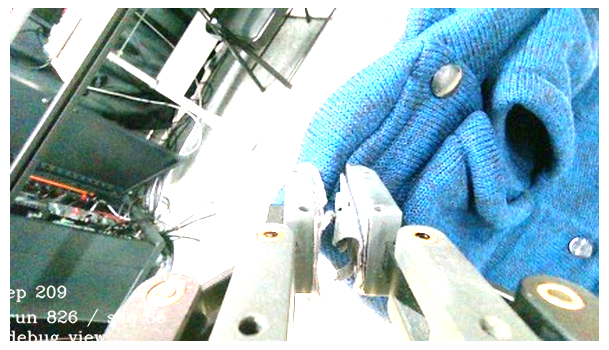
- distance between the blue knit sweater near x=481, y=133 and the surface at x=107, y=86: 1.803 meters.
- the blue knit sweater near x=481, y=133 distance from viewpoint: 0.102 meters.
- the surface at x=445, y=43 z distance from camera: 0.120 meters.
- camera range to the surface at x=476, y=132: 0.103 meters.
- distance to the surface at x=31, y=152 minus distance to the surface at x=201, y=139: -0.942 meters.
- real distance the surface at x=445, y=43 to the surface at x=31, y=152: 0.982 meters.
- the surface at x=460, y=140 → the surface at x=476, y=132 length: 0.006 meters.
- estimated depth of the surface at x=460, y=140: 0.108 meters.
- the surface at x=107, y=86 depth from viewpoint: 1.504 meters.
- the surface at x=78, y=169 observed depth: 1.486 meters.
